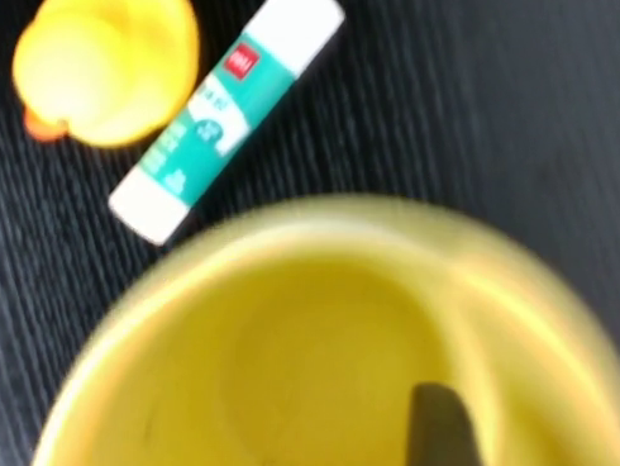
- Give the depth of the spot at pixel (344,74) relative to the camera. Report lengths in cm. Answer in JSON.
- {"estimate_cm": 27.1}
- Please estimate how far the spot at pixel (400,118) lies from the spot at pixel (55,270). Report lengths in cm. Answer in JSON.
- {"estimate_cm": 13.5}
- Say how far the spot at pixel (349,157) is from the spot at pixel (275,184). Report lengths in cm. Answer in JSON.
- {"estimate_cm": 2.8}
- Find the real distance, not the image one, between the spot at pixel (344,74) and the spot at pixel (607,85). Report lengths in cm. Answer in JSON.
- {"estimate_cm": 9.1}
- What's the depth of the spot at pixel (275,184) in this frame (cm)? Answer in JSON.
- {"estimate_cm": 27.1}
